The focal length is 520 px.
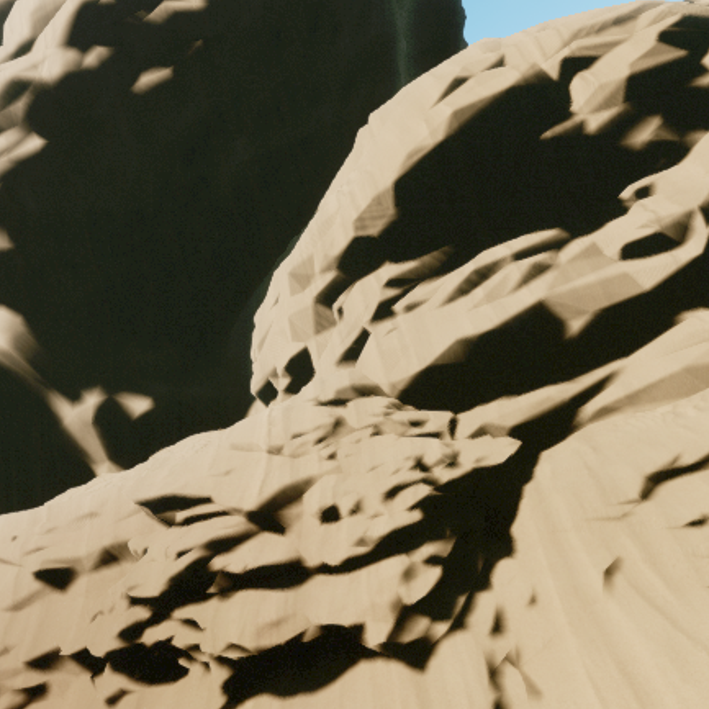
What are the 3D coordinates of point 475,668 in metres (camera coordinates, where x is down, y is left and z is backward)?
(4.71, -1.82, -8.02)

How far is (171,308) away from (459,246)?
1763 cm

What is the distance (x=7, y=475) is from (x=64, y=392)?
3.98 metres

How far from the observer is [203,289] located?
27731mm

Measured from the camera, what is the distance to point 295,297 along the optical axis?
17.1m

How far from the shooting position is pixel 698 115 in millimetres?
13716

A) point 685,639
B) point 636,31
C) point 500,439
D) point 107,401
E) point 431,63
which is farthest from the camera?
point 431,63

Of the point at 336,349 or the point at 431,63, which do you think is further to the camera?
the point at 431,63

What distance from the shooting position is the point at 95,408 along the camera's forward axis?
21685mm

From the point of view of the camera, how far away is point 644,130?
1396cm

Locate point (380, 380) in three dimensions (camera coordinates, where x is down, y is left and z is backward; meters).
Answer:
(0.68, -0.70, -13.97)

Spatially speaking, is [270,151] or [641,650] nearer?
[641,650]

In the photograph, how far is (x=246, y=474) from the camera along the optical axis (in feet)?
39.8

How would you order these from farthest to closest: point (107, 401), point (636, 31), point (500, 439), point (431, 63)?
point (431, 63), point (107, 401), point (636, 31), point (500, 439)

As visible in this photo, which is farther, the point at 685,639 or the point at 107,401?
the point at 107,401

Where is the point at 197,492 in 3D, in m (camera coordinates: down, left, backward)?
(3.01, 3.45, -11.67)

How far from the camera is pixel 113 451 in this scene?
2123 cm

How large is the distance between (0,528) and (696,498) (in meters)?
16.9

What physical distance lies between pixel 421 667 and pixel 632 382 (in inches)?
297

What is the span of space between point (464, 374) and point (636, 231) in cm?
556

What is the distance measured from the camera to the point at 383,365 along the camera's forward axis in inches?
548

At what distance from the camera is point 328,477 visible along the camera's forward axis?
11756 mm

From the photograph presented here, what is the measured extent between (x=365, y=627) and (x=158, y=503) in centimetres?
559
